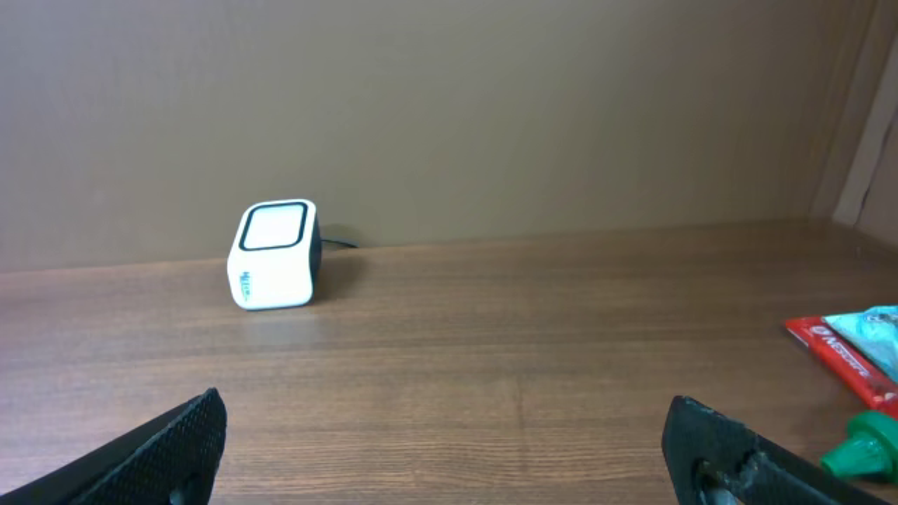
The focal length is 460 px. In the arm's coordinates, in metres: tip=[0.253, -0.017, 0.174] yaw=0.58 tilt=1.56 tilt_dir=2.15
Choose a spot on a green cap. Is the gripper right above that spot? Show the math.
Green cap: at (865, 456)
Where the gripper would land: below the image
Error right in the image ≈ 0.241 m
Error up in the image ≈ 0.123 m
Image right, in the arm's axes = (cos(yaw), sin(yaw)) = (cos(0.58), sin(0.58)) = (0.836, 0.548)
Image up, in the arm's axes = (-sin(yaw), cos(yaw)) = (-0.548, 0.836)
Move = error right × image right + error up × image up = 0.241 × (0.836, 0.548) + 0.123 × (-0.548, 0.836) = (0.134, 0.235) m
Target = tip + move = (0.253, -0.017) + (0.134, 0.235) = (0.387, 0.218) m
Length of the move = √(0.134² + 0.235²) = 0.271 m
Lined up (within 0.02 m)? 0.271 ≥ 0.02, so no
